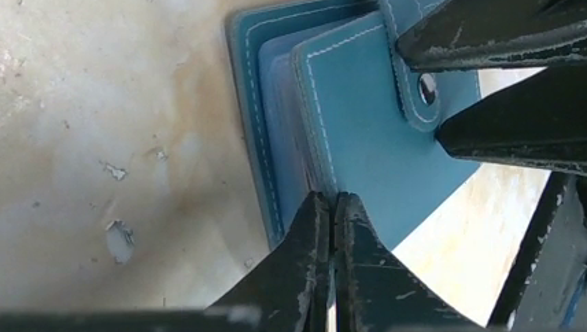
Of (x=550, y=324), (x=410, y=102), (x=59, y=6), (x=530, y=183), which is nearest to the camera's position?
(x=59, y=6)

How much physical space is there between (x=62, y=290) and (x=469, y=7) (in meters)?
0.116

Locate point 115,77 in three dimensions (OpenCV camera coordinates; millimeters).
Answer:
(-37, -19, 126)

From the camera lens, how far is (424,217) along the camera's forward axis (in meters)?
0.181

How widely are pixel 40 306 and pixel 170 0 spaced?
0.070 meters

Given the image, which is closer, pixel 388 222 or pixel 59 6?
pixel 59 6

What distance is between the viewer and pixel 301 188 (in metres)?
0.148

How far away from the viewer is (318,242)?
0.356ft

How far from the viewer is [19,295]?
0.375 feet

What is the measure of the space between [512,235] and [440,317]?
0.235 metres

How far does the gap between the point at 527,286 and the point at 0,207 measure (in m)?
0.267

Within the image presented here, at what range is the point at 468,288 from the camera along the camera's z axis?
0.257 m

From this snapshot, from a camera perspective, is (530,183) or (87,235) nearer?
(87,235)

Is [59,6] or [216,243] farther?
[216,243]

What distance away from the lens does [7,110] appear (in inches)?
4.35

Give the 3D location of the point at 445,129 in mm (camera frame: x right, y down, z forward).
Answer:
(48, -12, 185)

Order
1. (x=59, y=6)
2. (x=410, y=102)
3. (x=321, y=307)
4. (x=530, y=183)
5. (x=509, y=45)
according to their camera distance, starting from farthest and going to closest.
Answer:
(x=530, y=183), (x=410, y=102), (x=509, y=45), (x=59, y=6), (x=321, y=307)

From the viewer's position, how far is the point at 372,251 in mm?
103

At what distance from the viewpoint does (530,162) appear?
0.561 feet

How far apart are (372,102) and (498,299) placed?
0.176m

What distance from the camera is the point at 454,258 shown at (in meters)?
0.247

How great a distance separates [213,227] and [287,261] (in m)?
0.053

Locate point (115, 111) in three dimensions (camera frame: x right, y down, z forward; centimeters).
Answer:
(-3.7, -1.2, 12.7)
